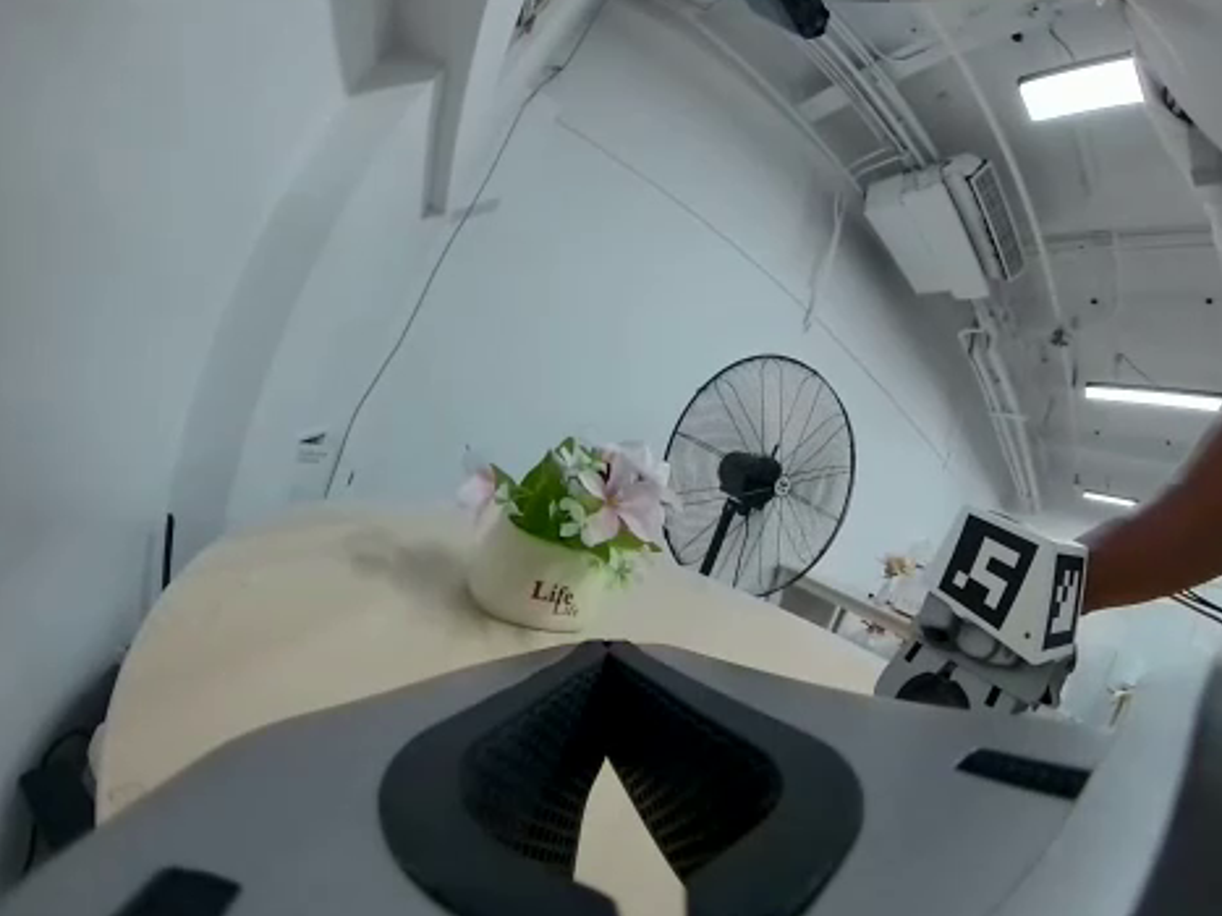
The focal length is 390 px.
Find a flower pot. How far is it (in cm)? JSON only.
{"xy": [524, 579], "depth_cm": 31.2}
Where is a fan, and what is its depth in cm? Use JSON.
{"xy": [762, 454], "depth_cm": 123.0}
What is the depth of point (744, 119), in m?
1.757
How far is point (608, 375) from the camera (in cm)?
163.3
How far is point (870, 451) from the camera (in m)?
2.539
